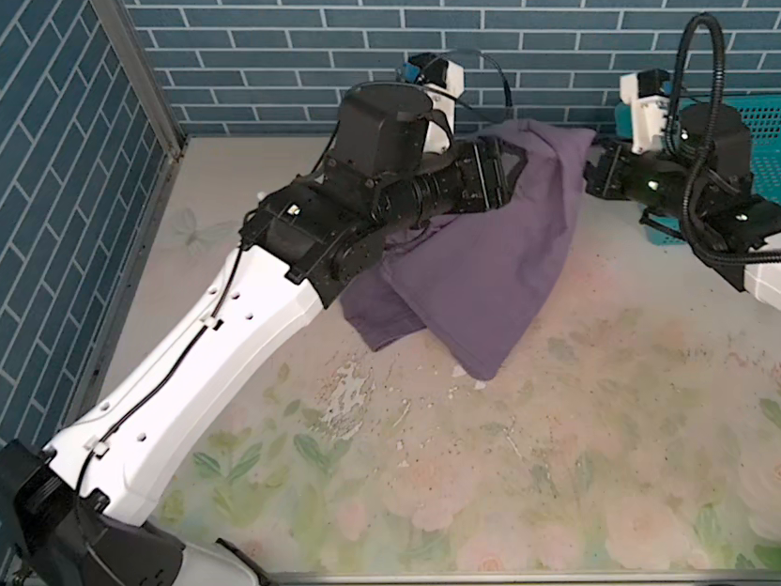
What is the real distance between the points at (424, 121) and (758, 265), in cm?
31.6
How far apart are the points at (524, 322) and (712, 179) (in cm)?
35.9
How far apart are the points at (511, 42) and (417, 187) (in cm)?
59.8
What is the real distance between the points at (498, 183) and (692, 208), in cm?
18.8
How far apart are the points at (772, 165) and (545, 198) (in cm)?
59.3
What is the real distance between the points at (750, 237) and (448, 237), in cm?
39.9
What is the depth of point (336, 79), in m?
1.171
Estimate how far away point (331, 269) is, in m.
0.494
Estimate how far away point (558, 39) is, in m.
1.109
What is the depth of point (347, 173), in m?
0.521
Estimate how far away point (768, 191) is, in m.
1.166
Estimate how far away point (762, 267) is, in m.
0.600
